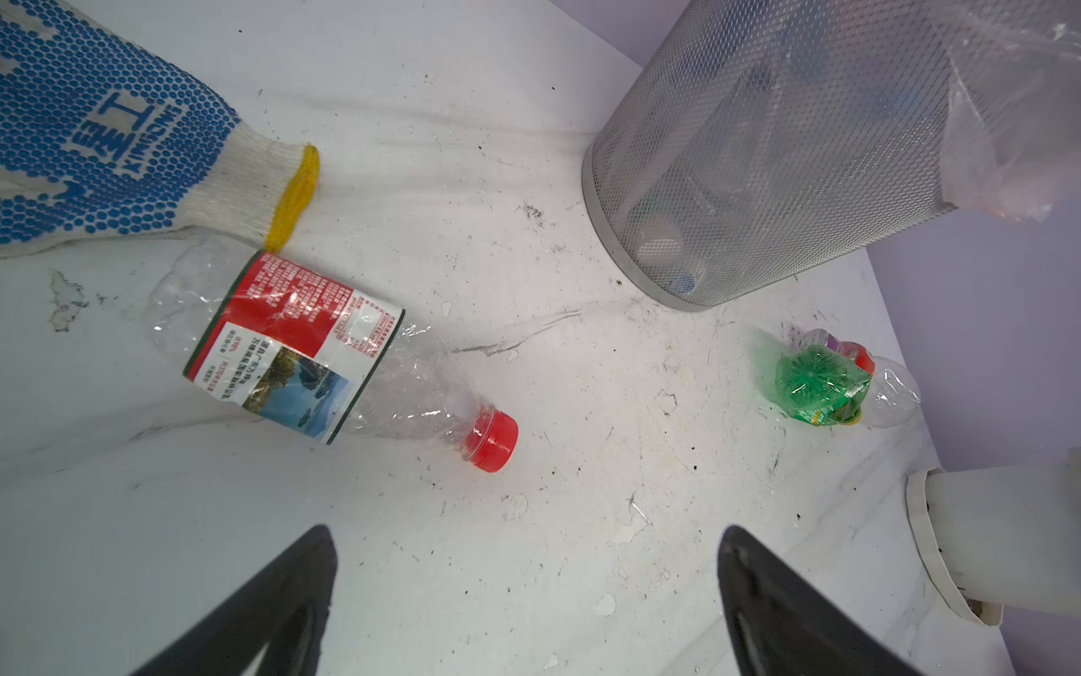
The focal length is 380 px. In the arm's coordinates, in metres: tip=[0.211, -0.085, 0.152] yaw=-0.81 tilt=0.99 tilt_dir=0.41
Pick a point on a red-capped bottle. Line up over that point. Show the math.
Red-capped bottle: at (304, 345)
Going straight down, the gripper lands at: (405, 536)
Gap right in the picture ≈ -0.063 m
Gap up in the picture ≈ 0.073 m
Picture right, in the arm's axes = (cos(yaw), sin(yaw)) = (cos(-0.81), sin(-0.81)) = (0.689, -0.724)
Picture up, in the arm's axes = (-sin(yaw), cos(yaw)) = (0.724, 0.689)
Move = gap right · picture right + gap up · picture up = -0.063 · (0.689, -0.724) + 0.073 · (0.724, 0.689) = (0.009, 0.096) m
Goal = tip + move = (0.211, -0.085) + (0.009, 0.096) = (0.220, 0.011) m
Distance to move = √(0.009² + 0.096²) = 0.096 m
Lined up to begin with (within 0.02 m)? 0.096 ≥ 0.02, so no
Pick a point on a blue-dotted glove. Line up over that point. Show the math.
Blue-dotted glove: at (106, 134)
Going straight down, the gripper lands at: (405, 536)
Gap right in the picture ≈ -0.177 m
Gap up in the picture ≈ 0.178 m
Picture right, in the arm's axes = (cos(yaw), sin(yaw)) = (cos(-0.81), sin(-0.81)) = (0.689, -0.724)
Picture up, in the arm's axes = (-sin(yaw), cos(yaw)) = (0.724, 0.689)
Move = gap right · picture right + gap up · picture up = -0.177 · (0.689, -0.724) + 0.178 · (0.724, 0.689) = (0.007, 0.251) m
Goal = tip + move = (0.211, -0.085) + (0.007, 0.251) = (0.218, 0.166) m
Distance to move = √(0.007² + 0.251²) = 0.251 m
Lined up to begin with (within 0.02 m)? 0.251 ≥ 0.02, so no
